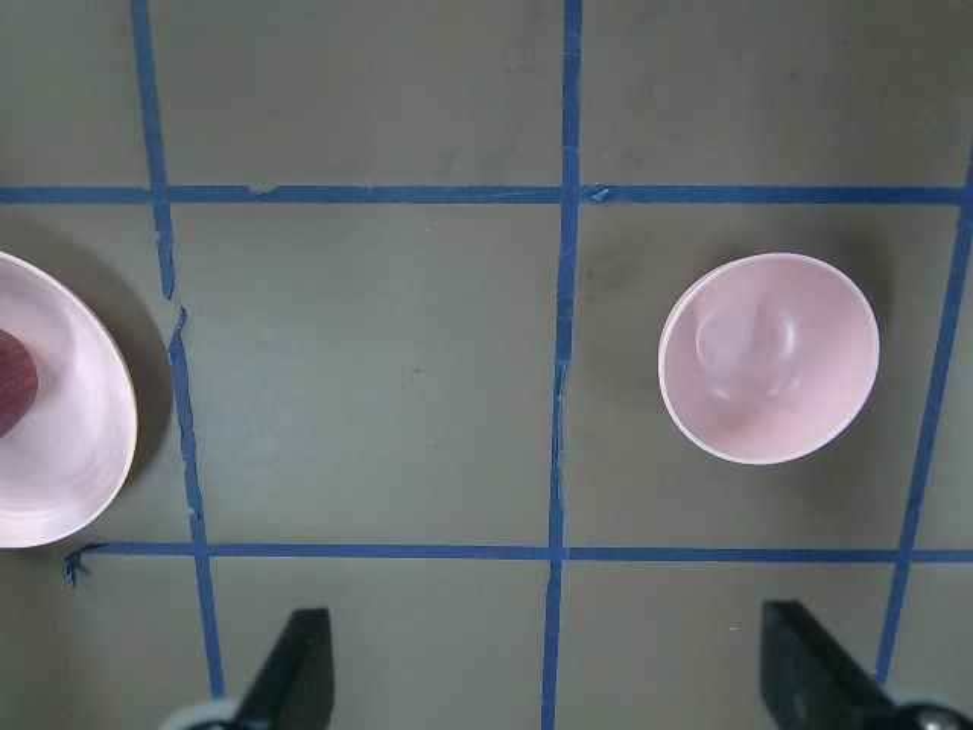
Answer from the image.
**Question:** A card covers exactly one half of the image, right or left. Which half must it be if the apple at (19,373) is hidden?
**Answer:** Left

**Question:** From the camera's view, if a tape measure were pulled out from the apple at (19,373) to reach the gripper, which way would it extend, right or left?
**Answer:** Right

